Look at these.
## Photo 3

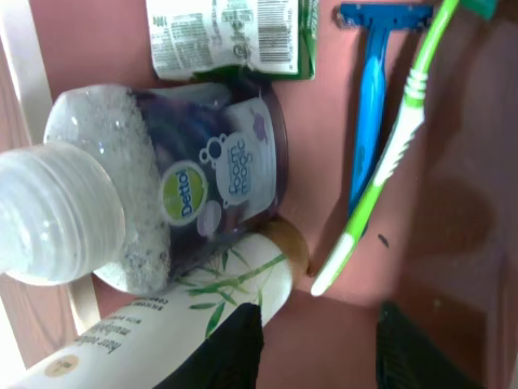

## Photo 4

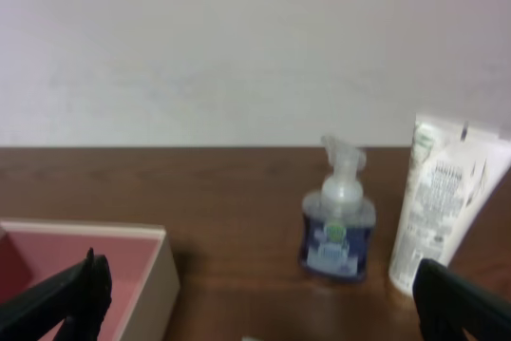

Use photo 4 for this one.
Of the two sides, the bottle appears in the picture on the right.
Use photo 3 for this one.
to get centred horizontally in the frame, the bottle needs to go right.
